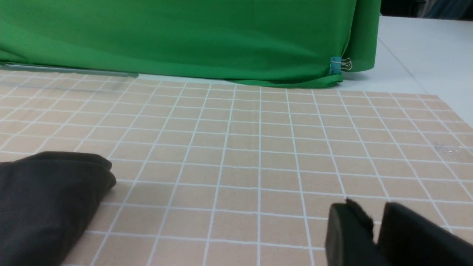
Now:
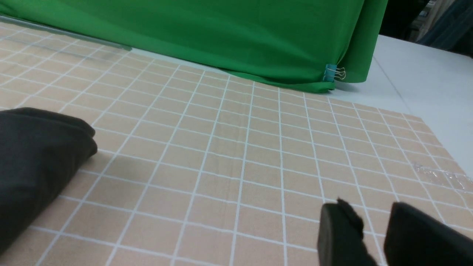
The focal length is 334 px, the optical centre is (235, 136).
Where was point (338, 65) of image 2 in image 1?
[343, 57]
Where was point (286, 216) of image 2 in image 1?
[309, 219]
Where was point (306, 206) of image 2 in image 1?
[328, 206]
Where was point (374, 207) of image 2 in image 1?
[398, 196]
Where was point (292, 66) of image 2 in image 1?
[296, 65]
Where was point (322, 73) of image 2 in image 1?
[328, 67]
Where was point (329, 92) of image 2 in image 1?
[338, 84]
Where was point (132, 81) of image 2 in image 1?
[142, 107]
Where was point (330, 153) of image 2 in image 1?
[346, 147]
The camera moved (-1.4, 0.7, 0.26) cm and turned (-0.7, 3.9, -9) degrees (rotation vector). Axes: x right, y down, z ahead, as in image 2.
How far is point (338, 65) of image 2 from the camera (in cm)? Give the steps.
In image 1: (343, 57)
Lens distortion: small
Corrected for the turn = (343, 57) rotated by (0.7, -3.9, 9) degrees = (330, 70)
Parallax in x = 330 - 338 = -8 px, too small to triangulate
Depth ~ 58.1 cm
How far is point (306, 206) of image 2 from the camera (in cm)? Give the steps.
In image 1: (328, 206)
Lens distortion: small
Corrected for the turn = (328, 206) rotated by (0.7, -3.9, 9) degrees = (292, 212)
Parallax in x = 292 - 306 = -14 px
Pixels from centre = 292 - 235 = 57 px
Depth = (focal length * move right - pixels from centre * move ahead) / parallax = (334 * (-1.4) - 57 * 0.26) / (-14) = (-467.6 - 14.82) / (-14) = -482.42 / (-14) = 34.5 cm
